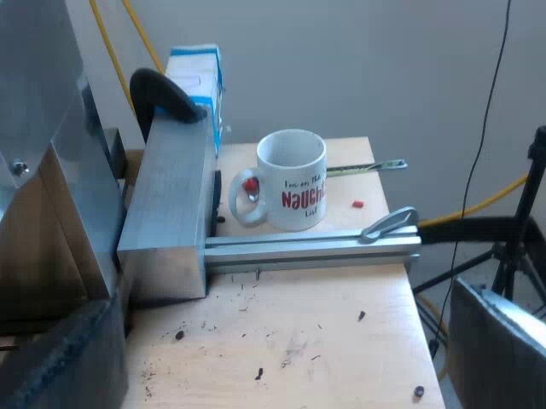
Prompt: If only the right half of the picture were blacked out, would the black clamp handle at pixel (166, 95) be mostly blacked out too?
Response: no

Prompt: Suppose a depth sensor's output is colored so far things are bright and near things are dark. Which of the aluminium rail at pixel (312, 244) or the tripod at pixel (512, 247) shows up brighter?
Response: the tripod

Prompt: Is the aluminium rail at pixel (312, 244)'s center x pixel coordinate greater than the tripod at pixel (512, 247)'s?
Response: no

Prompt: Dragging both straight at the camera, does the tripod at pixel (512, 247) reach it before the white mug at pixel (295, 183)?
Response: no

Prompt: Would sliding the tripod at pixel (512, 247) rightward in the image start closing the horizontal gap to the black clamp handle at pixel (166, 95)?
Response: no

